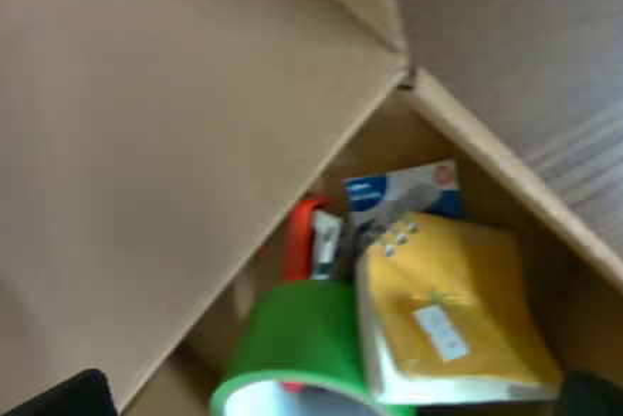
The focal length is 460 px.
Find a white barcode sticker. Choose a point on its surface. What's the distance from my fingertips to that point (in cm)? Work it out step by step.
Where the fingertips would meet: at (338, 393), depth: about 9.5 cm
White barcode sticker: at (430, 315), depth: about 17.5 cm
Forward = object depth - fingertip depth = 17.5 - 9.5 = 8.0 cm
Right of the fingertips: about 3.4 cm
Down from the fingertips: about -0.1 cm
Straight-line distance = sqrt(forward^2 + right^2 + down^2) = sqrt(8.0^2 + 3.4^2 + (-0.1)^2) = 8.7 cm
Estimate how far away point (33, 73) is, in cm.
15.5
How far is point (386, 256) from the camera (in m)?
0.189
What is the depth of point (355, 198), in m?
0.218
